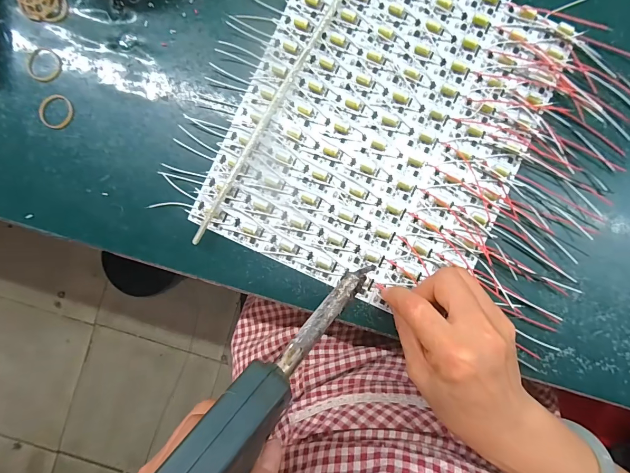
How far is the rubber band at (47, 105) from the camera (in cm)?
29.5
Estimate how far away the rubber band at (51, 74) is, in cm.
29.5
